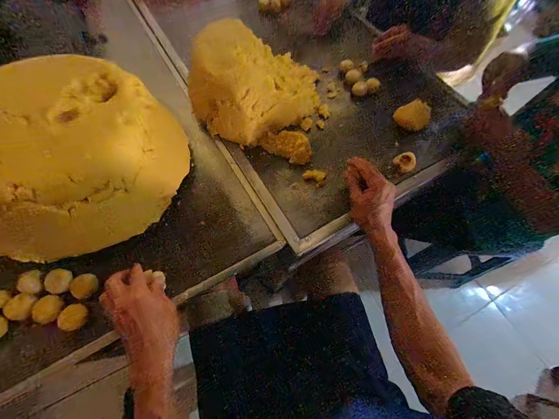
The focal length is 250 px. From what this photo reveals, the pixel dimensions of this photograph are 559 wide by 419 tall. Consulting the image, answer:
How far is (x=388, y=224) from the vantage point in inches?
17.42

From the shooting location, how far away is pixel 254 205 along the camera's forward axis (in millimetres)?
490

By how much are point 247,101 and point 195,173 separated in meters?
0.18

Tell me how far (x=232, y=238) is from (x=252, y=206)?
0.07 metres

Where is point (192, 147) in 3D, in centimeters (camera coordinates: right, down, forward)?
(-18.6, -13.3, 54.0)

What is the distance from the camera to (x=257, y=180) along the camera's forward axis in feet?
1.67

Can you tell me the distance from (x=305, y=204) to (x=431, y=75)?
0.45 meters

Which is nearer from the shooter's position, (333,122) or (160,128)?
(160,128)

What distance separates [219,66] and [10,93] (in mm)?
315

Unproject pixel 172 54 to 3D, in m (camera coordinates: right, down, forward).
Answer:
(-0.277, -0.403, 0.655)

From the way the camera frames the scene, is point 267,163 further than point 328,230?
Yes

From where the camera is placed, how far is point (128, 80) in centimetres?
41.1

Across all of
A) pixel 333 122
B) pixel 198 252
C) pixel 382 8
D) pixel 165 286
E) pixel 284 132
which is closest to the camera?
pixel 165 286

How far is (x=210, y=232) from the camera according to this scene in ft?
1.55

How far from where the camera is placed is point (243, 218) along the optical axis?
0.48 metres

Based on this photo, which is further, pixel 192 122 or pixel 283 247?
pixel 192 122

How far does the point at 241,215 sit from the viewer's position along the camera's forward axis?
1.595 ft

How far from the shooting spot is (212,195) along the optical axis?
0.50m

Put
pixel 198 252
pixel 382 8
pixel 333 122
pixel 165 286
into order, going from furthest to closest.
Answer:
pixel 382 8 > pixel 333 122 > pixel 198 252 > pixel 165 286

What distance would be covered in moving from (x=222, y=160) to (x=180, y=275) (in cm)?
24.3

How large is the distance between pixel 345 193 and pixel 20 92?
0.54 meters

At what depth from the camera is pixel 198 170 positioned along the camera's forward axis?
52.0 centimetres

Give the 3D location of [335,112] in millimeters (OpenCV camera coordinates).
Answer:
(133, -229, 595)
